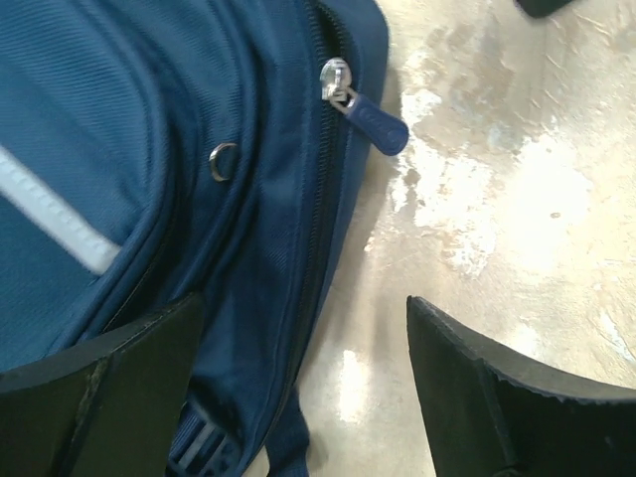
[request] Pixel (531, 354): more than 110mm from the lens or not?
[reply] Yes
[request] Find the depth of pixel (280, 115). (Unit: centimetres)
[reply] Somewhere near 12.5cm.
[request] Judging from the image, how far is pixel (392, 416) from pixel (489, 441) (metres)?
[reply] About 0.131m apart.
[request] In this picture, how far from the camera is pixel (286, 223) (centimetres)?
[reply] The depth is 13.8cm.
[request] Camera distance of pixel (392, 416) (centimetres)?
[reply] Estimated at 19.7cm.
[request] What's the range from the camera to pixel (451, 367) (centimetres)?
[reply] I'd say 9.8cm.
